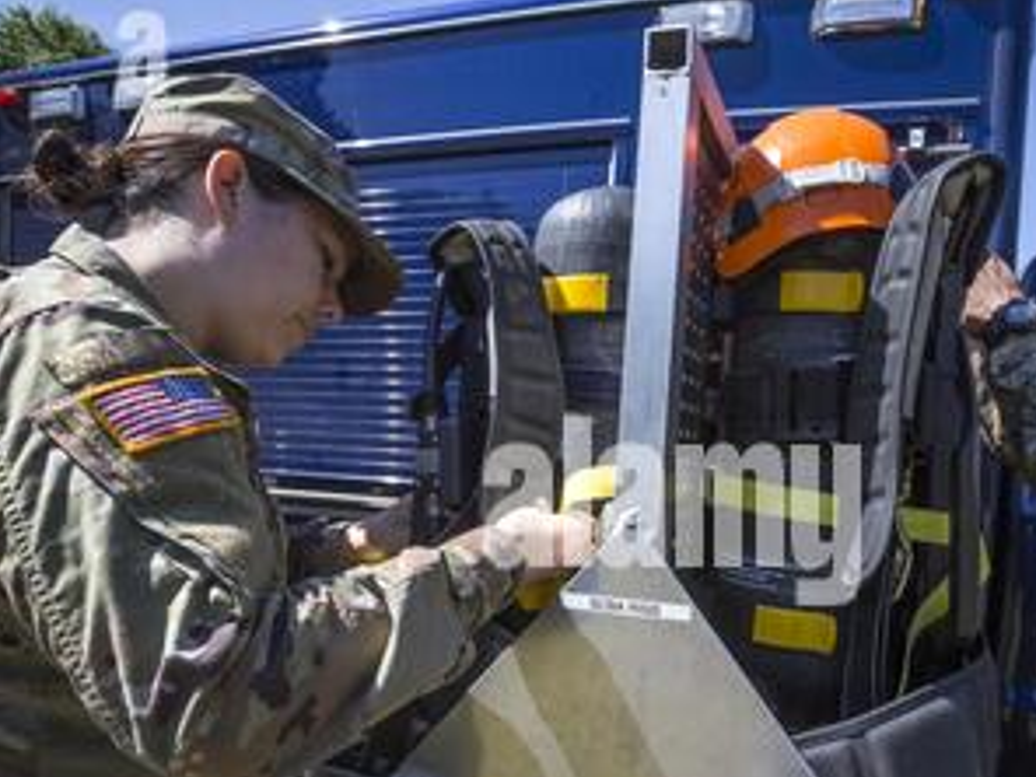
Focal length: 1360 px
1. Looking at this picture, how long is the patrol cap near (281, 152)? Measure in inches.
10 inches
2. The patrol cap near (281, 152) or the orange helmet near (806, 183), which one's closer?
The patrol cap
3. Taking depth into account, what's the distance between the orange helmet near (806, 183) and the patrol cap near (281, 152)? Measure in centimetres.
53 centimetres
